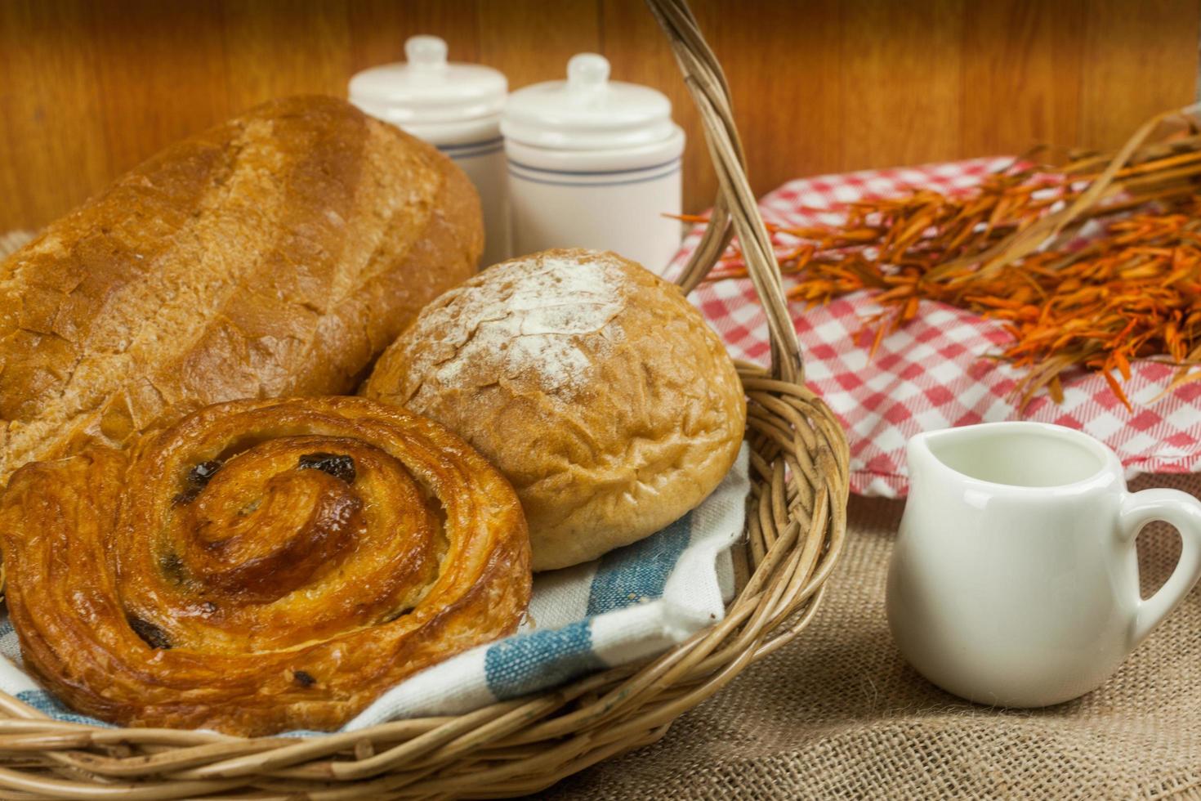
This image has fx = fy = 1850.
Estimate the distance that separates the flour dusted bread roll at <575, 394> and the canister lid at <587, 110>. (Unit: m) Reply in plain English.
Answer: That's roughly 0.204 m.
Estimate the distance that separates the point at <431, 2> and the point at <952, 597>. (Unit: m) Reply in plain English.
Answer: That's roughly 0.404 m.
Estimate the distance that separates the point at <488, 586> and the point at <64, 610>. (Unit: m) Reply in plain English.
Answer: That's roughly 0.115 m.
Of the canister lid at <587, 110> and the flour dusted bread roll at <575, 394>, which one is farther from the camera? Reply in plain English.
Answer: Farther: the canister lid
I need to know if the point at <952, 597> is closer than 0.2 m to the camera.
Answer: no
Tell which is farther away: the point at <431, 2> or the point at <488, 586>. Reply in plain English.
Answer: Probably the point at <431, 2>.
